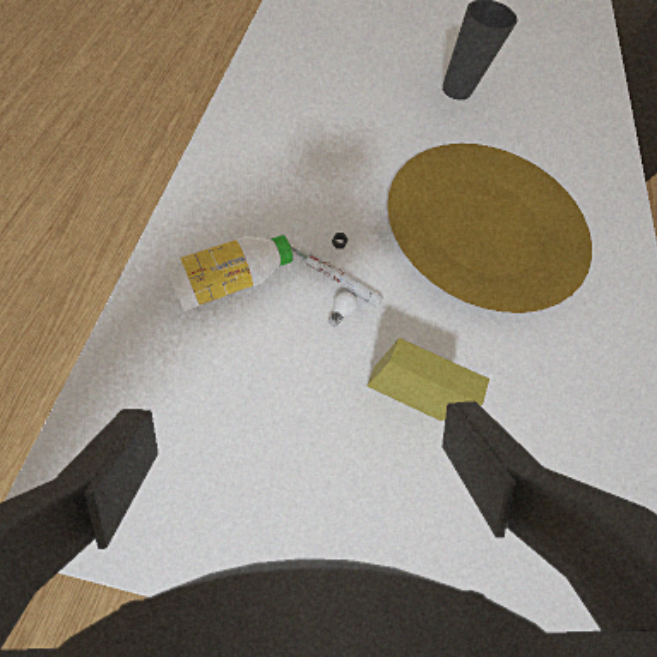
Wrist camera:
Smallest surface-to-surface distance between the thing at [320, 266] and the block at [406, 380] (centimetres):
6.3
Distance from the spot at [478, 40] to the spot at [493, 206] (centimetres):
21.4
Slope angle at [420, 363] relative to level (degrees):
1
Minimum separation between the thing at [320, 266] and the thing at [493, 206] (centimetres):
5.1
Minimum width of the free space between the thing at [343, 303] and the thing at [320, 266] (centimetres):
0.8
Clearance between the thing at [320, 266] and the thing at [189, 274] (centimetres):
1.0
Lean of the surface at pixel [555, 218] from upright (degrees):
77
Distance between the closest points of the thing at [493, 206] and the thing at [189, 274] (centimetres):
12.4
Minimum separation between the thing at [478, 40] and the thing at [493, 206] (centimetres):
10.5
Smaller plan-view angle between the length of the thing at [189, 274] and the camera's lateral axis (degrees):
27
